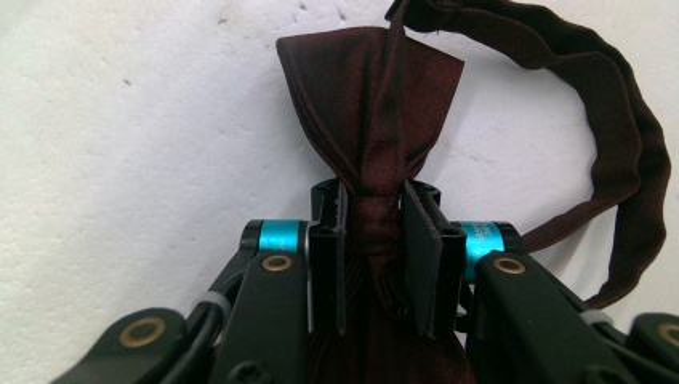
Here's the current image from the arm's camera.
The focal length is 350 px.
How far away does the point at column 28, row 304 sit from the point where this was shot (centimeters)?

10.3 centimeters.

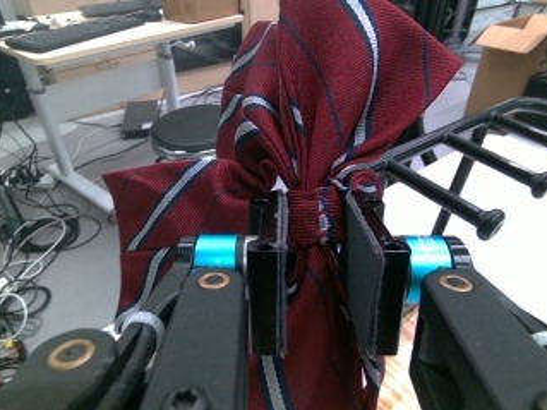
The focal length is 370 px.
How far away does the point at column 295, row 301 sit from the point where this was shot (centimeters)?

9.5 centimeters.

